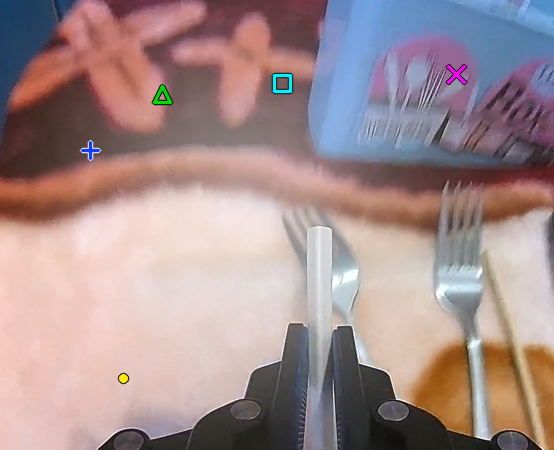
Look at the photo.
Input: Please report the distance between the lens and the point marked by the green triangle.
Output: It's about 21.9 centimetres away.
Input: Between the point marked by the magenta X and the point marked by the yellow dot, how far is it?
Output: The distance is about 20.0 centimetres.
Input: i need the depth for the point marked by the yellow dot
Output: About 13.9 centimetres.
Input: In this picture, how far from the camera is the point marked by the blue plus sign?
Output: Looks like 19.4 centimetres.
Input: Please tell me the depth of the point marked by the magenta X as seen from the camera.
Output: It's roughly 15.5 centimetres from the lens.
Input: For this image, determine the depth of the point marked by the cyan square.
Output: Depth: 23.0 centimetres.
